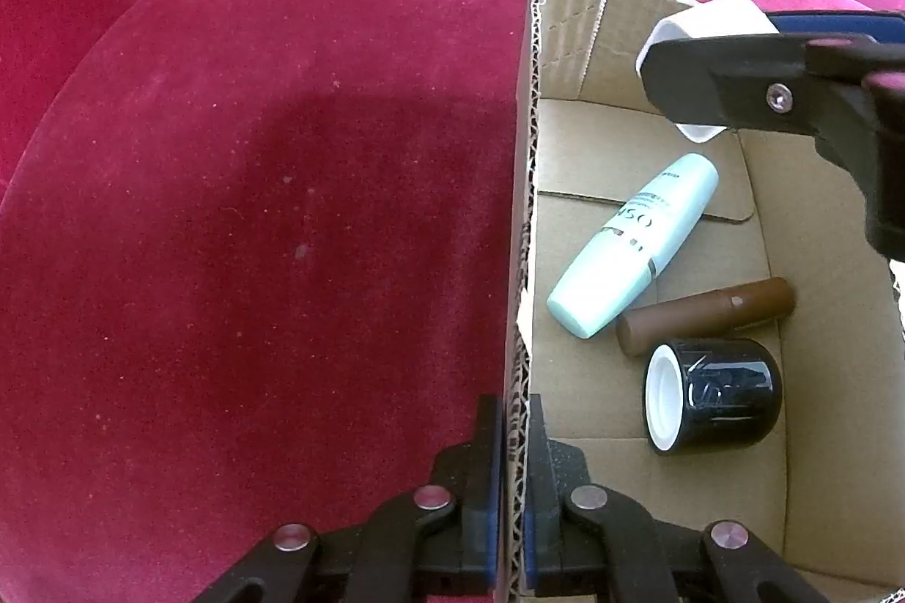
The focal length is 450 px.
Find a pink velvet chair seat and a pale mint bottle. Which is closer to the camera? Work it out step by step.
Pink velvet chair seat: at (257, 226), depth ≈ 16.8 cm
Pale mint bottle: at (631, 248), depth ≈ 14.3 cm
Depths: 14.3 < 16.8
Closer: pale mint bottle
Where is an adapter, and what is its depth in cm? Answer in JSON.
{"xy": [711, 20], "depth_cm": 7.9}
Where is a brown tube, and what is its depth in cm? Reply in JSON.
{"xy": [711, 317], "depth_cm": 14.6}
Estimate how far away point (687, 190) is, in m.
0.152
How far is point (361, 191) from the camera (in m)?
0.176
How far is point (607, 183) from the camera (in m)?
0.175
